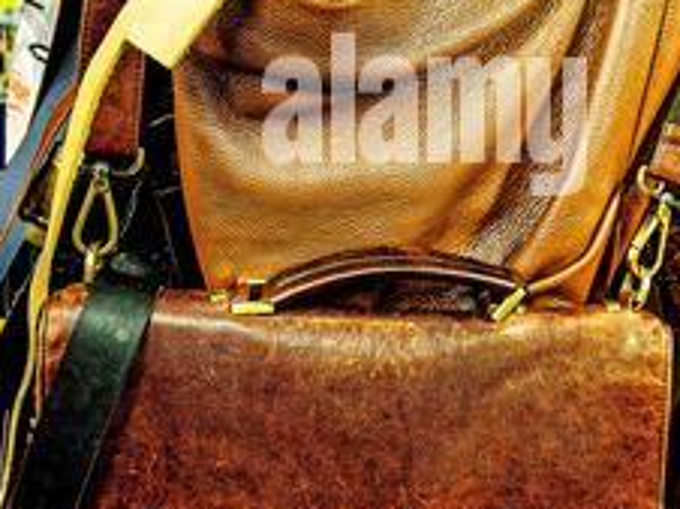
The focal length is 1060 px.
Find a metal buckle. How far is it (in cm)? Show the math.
Location: (651, 239)
Edge pixels: (630, 305), (669, 188)
Apparent span = √((669 - 630)² + (305 - 188)²) = 123 px
Real span ≈ 8.3 cm
Depth = focal length × real span / apparent span = 1060 × 8.3 / 123 = 71.5 cm
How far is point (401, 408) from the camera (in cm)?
64.3
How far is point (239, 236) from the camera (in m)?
0.667
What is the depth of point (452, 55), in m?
0.655
